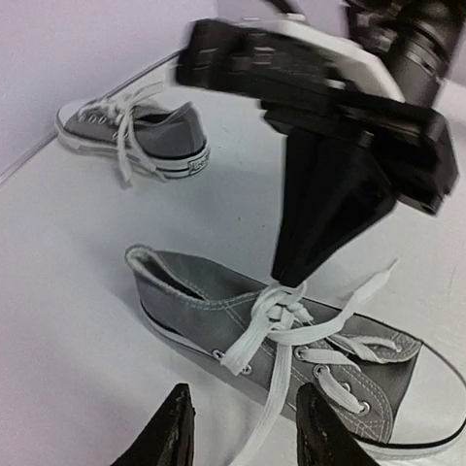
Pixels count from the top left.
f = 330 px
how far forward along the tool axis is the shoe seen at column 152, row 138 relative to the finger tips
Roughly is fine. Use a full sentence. The remaining forward travel before the fingers are even with the shoe seen at column 152, row 138 is 0.27 m.
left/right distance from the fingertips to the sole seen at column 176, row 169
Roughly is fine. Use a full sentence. Compared with the fingertips, the sole seen at column 176, row 169 sits off to the side by 0.08 m left.
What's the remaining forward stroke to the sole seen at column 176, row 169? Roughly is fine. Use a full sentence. Moving straight along its axis, the tool tip reaches the level of the sole seen at column 176, row 169 after 0.27 m.
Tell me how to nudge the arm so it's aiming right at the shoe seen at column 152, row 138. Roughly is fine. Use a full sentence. To center the shoe seen at column 152, row 138 on the tool axis, the gripper moves 0.10 m left and 0.03 m up.
